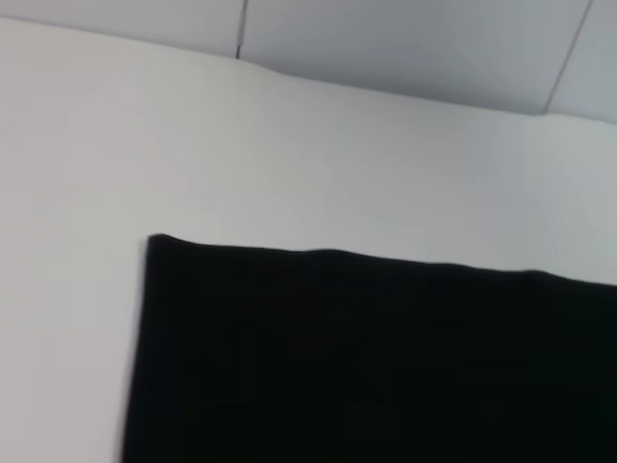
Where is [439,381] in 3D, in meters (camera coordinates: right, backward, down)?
(0.074, -0.381, 0.085)

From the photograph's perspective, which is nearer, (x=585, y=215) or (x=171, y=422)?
(x=171, y=422)

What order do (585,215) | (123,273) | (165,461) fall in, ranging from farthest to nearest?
(585,215) → (123,273) → (165,461)

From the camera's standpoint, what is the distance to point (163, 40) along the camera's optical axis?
0.695 m

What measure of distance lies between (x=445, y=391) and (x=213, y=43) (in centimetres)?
46.1

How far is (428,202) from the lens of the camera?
55.9 centimetres

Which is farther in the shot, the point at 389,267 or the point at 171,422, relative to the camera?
the point at 389,267

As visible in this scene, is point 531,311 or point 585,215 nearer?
point 531,311

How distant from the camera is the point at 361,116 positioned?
682mm

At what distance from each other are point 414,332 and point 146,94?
347 mm

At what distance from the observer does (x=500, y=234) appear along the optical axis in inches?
21.21

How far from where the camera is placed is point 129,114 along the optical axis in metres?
0.576

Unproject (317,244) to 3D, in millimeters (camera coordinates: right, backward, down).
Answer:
(6, -473, 9)

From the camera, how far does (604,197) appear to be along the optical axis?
639 millimetres

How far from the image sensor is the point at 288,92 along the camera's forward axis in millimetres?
692

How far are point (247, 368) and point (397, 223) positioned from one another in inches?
8.09

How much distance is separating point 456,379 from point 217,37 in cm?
45.2

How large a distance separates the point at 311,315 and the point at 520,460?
139mm

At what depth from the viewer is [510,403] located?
0.379 m

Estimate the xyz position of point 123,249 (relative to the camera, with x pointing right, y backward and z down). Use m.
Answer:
(-0.116, -0.424, 0.012)

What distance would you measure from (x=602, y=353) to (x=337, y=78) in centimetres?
40.3

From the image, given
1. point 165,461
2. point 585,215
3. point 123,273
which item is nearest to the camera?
point 165,461

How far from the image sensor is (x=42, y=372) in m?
0.330
